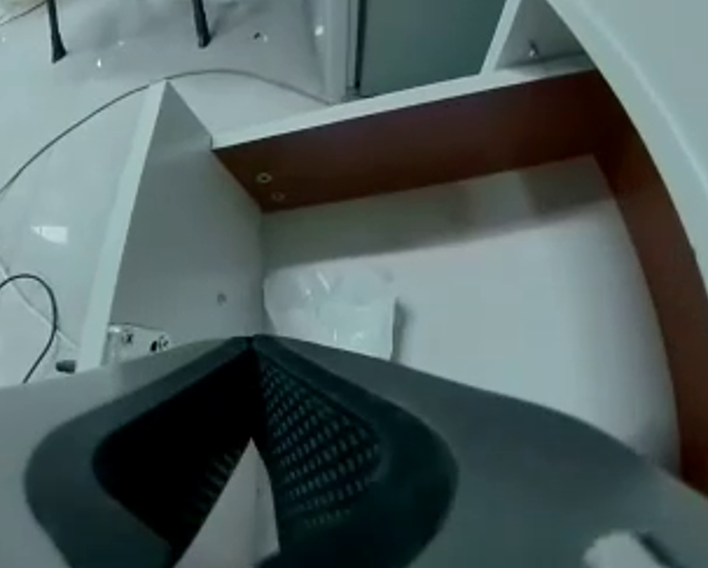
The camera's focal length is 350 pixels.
I'd like to know the distance between point (349, 164) and the brown-edged drawer at (449, 134).
Options: 139 mm | 70 mm
70 mm
Is the brown-edged drawer at (449, 134) more than 100 mm from where the picture was taken?
Options: No | Yes
Yes
Distance of point (43, 202) from the lens?
Options: 553 mm | 901 mm | 1469 mm | 339 mm
553 mm
If you measured straight from point (43, 202) to point (1, 340) with a ruler, what would you get?
Options: 304 mm | 184 mm | 111 mm | 505 mm
304 mm
Need the camera-distance difference: point (349, 164) minus point (141, 248).
Options: 99 mm | 43 mm | 65 mm
99 mm
